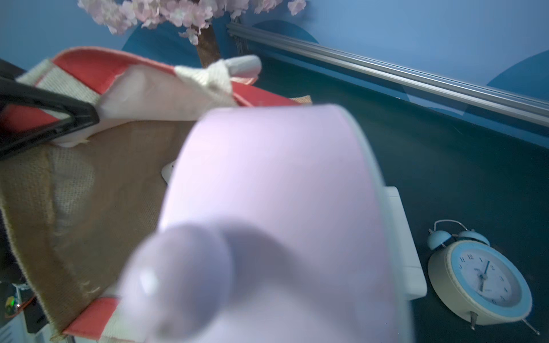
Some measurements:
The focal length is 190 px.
The Euclidean distance from the surface at <497, 274> to the surface at <446, 53> measures forty-one centimetres.
Of the surface at <425, 267> and the surface at <495, 296>, the shallower in depth is the surface at <495, 296>.
By my estimate, the surface at <423, 222> is thirty-four centimetres from the camera.
The range from the camera to the surface at <501, 268> is twenty-five centimetres.
Between the surface at <497, 274> and the surface at <324, 51>, the object deeper in the scene is the surface at <324, 51>.
